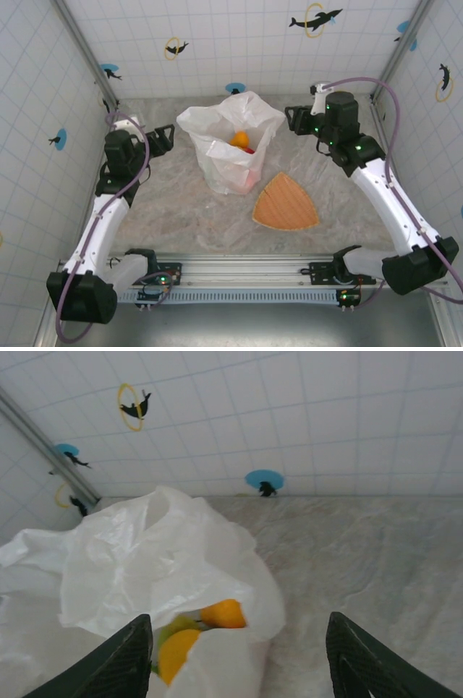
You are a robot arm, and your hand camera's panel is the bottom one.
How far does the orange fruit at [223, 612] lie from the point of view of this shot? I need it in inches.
16.1

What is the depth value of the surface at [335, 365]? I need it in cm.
40.1

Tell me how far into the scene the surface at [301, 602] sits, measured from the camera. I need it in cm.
44.9

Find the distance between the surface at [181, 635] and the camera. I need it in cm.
32.3

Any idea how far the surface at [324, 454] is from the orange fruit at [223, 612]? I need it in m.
0.336

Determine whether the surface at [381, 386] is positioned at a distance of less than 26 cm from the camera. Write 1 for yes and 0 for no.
0

